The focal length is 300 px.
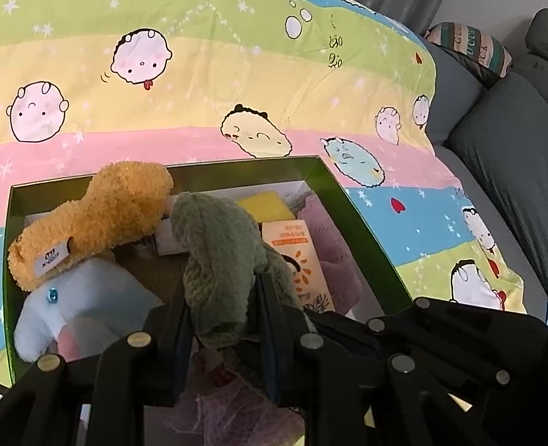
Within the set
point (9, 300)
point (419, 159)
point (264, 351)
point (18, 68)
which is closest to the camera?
point (264, 351)

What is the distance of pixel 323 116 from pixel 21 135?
1.418 ft

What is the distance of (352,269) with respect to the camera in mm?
222

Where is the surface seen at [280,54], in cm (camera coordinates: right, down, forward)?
(1.6, -23.9, 38.6)

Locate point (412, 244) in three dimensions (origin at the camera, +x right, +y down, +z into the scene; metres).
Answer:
(0.182, 0.030, 0.368)

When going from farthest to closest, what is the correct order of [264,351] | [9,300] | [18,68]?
[18,68]
[9,300]
[264,351]

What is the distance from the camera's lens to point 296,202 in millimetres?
281

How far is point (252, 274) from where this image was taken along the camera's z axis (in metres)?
0.109

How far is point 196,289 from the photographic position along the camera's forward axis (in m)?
0.095

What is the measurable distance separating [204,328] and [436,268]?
36.0 cm

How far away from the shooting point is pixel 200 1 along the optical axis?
29.6 centimetres

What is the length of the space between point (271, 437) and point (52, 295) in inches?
5.21

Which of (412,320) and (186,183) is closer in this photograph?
(412,320)

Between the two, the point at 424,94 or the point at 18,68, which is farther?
the point at 424,94

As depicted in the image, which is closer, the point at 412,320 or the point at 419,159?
the point at 412,320

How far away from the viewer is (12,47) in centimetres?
19.6

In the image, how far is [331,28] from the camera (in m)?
0.411

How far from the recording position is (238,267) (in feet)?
0.326

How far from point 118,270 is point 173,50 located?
286mm

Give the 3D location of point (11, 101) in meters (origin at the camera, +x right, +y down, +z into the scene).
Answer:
(-0.290, -0.136, 0.222)

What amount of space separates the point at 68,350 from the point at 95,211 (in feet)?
0.206

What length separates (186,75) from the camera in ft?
1.085

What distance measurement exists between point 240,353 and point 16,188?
0.586ft
